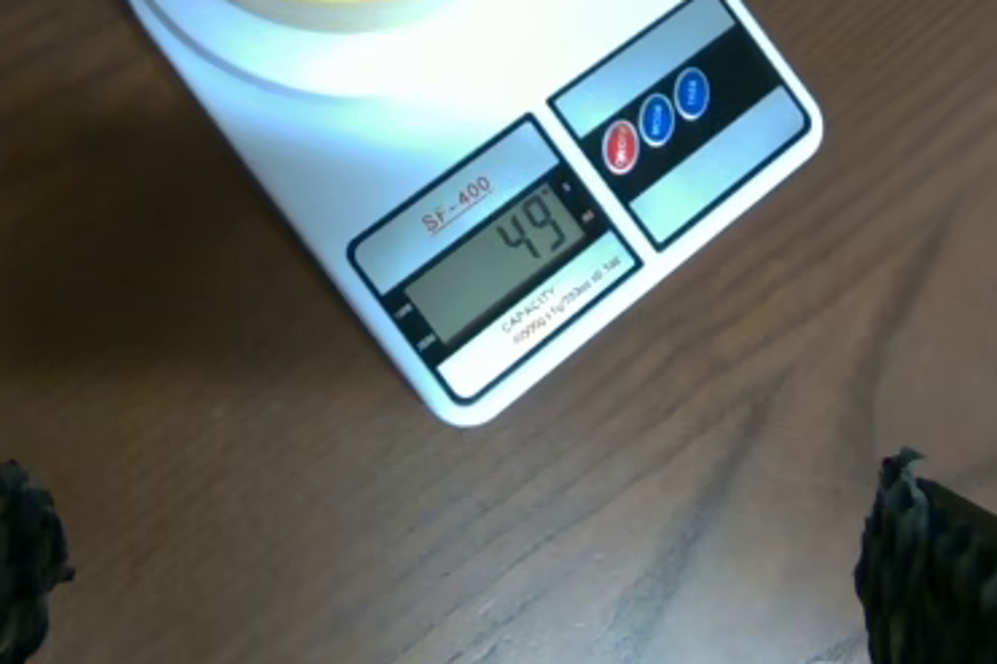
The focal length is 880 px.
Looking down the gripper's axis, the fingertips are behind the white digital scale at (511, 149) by 0.161 meters.
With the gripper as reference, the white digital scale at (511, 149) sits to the right.
